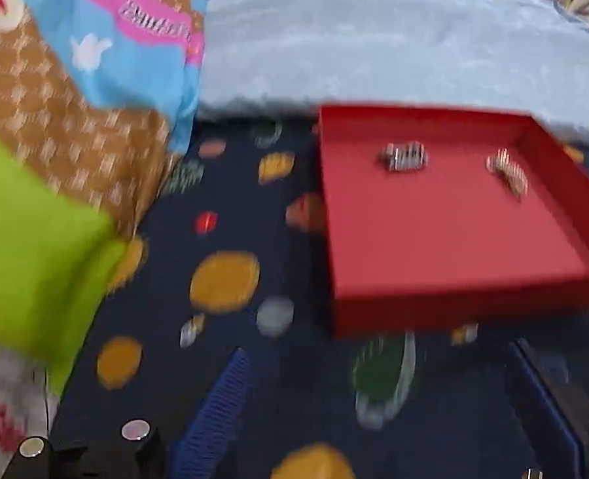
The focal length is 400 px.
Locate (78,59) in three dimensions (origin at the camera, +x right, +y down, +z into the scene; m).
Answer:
(-0.248, -0.192, 0.367)

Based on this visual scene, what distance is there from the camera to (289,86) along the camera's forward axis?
0.439 meters

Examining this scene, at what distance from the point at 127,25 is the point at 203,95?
6.70 inches

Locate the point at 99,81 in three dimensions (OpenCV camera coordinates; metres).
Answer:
(-0.218, -0.165, 0.375)

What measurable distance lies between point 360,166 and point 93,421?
0.314m

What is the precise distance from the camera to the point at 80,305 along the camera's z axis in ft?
0.856

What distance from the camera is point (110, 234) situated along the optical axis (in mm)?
307

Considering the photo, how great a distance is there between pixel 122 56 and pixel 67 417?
37.2 centimetres

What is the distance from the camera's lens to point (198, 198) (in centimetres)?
36.3

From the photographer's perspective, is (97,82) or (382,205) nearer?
(382,205)

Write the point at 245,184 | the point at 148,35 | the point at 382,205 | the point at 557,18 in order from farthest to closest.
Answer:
the point at 557,18 > the point at 148,35 > the point at 245,184 > the point at 382,205

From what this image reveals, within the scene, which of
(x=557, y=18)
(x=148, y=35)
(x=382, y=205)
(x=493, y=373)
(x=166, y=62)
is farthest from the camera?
(x=557, y=18)

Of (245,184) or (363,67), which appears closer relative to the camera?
(245,184)

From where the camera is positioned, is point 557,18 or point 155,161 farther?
point 557,18

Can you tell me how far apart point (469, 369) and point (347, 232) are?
5.59 inches

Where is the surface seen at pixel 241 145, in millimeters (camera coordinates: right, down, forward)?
(-59, -101, 426)

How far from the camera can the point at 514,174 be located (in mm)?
348

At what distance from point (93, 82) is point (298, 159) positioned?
0.244 metres

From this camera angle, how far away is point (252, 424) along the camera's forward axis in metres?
0.209

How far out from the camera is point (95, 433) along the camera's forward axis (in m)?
0.204

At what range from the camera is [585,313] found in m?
0.239

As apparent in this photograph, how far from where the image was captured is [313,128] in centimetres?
44.0

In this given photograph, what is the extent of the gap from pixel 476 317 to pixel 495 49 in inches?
22.79
